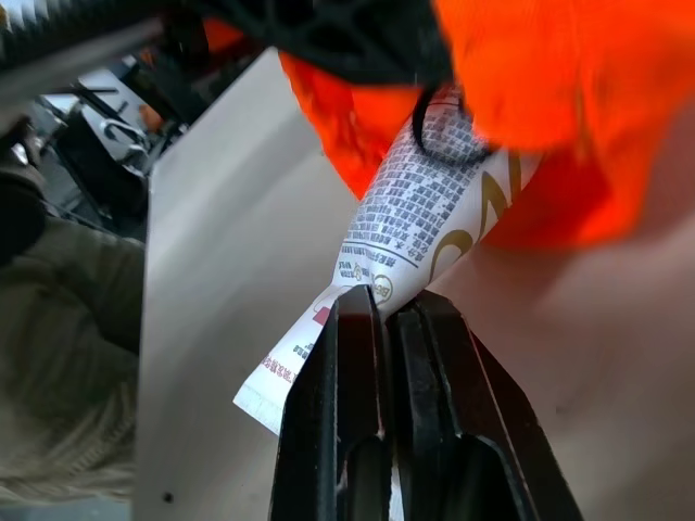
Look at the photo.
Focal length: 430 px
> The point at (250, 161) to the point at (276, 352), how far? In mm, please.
269
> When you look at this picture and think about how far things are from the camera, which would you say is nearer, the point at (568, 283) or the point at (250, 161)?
point at (568, 283)
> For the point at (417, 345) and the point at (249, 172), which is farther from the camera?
point at (249, 172)
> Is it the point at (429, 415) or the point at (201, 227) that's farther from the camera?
point at (201, 227)
